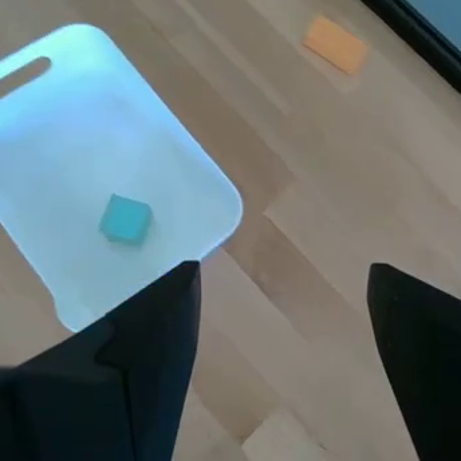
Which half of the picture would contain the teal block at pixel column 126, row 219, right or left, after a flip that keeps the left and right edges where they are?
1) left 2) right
1)
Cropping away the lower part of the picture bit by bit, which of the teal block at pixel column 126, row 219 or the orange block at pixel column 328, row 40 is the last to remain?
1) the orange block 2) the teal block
1)
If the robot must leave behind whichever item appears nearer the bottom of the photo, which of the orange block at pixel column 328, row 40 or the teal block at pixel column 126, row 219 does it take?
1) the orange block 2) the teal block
1)
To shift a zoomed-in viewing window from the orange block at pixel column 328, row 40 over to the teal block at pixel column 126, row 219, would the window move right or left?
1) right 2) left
2)
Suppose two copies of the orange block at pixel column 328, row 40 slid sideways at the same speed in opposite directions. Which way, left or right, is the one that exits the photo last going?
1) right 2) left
2)
